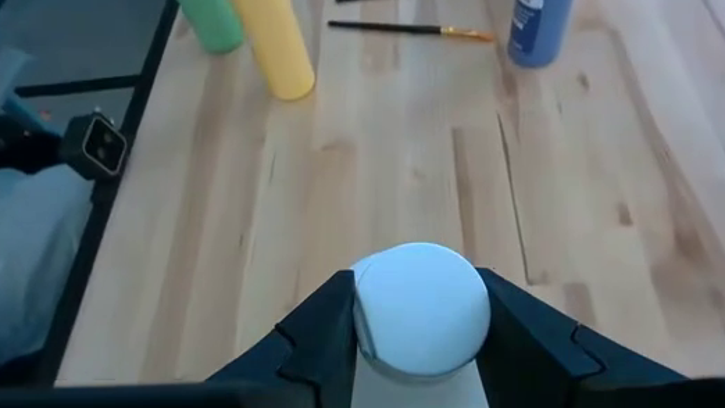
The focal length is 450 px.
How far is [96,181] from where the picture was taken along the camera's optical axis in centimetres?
43.8

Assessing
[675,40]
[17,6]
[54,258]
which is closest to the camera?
[675,40]

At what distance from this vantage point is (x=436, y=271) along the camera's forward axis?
0.319 feet

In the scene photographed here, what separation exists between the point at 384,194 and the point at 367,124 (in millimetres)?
81

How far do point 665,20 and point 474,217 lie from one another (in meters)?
0.297

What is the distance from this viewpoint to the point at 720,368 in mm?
278

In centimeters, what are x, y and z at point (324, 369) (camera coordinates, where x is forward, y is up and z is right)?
(6.6, -2.4, -0.6)

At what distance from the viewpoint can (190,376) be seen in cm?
33.4

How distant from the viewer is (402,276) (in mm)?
97

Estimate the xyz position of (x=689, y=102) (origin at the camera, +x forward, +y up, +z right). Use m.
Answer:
(0.386, 0.090, 0.288)

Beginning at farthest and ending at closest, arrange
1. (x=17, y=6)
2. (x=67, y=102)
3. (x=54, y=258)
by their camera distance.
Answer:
(x=17, y=6), (x=67, y=102), (x=54, y=258)

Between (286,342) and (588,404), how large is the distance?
0.043m

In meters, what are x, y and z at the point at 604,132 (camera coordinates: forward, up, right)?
(0.384, 0.062, 0.210)

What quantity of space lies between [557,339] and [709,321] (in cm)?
31.0

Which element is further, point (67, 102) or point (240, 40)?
point (67, 102)

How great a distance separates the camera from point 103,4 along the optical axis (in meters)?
2.134

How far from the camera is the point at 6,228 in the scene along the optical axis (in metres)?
0.599

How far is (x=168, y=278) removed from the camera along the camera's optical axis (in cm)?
37.9

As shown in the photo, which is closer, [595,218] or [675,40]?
[595,218]

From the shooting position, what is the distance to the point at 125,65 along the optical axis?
187.9cm

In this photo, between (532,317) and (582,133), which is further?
(582,133)

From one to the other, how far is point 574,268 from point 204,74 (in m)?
0.417

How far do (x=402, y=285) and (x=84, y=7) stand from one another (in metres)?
2.598
